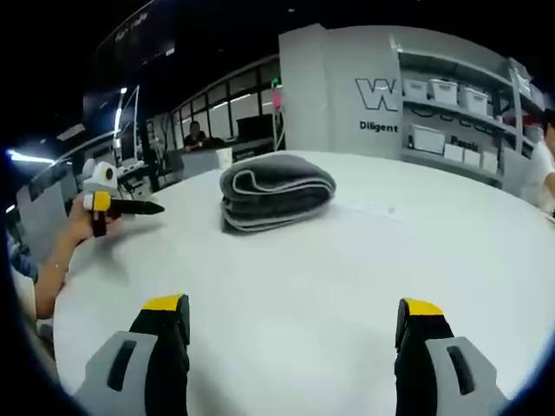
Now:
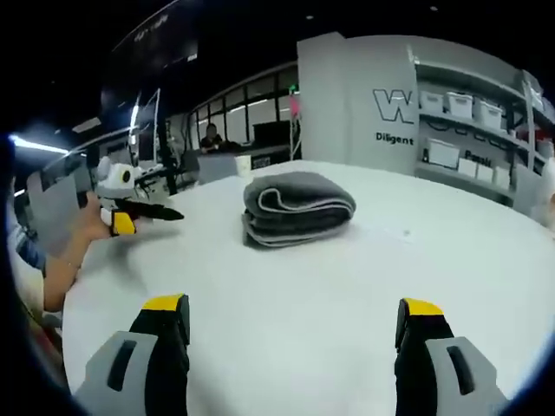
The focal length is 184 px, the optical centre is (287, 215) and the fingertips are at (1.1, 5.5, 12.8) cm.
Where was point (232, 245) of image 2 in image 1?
[213, 233]
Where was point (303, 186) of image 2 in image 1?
[279, 166]
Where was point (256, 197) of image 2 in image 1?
[230, 180]
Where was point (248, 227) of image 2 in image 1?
[225, 213]
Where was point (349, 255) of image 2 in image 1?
[331, 235]
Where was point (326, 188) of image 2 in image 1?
[303, 167]
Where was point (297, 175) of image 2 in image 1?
[274, 157]
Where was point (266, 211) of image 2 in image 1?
[241, 193]
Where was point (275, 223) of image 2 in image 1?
[251, 206]
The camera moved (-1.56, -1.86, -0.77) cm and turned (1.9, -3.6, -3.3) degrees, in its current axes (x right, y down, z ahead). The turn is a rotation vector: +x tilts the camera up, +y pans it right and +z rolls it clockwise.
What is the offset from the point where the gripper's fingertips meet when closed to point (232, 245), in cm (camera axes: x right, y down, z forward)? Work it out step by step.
Same point in image 1: (213, 233)
Lens distortion: too large to triangulate
Depth ~ 30.0 cm
Right of the camera ~ -9.3 cm
Down from the camera ~ 5.1 cm
From the fingertips = (right, down, depth) - fingertips = (-9.3, 5.1, 30.0) - (1.1, 5.5, 12.8) = (-10.4, -0.4, 17.2) cm
Between the fingers? no
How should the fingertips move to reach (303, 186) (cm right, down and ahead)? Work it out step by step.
Same point in image 1: (279, 166)
Lens distortion: too large to triangulate
Depth ~ 26.7 cm
Right of the camera = (x - centre x) * depth / focal length = (303 - 287) * 26.7 / 184 = 2.3 cm
Down from the camera = (y - centre y) * depth / focal length = (186 - 215) * 26.7 / 184 = -4.2 cm
From the fingertips = (right, down, depth) - fingertips = (2.3, -4.2, 26.7) - (1.1, 5.5, 12.8) = (1.2, -9.7, 13.9) cm
Between the fingers? no
